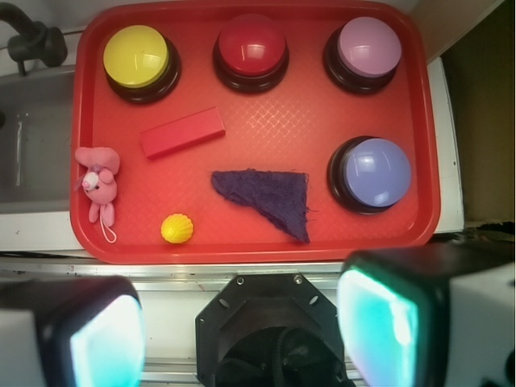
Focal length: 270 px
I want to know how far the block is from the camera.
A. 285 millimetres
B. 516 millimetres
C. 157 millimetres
A.
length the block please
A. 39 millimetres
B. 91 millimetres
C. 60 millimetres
B.
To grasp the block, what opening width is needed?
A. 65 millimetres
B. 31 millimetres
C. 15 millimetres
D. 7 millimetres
B.
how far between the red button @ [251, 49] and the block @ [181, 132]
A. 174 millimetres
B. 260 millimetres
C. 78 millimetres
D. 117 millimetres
D.
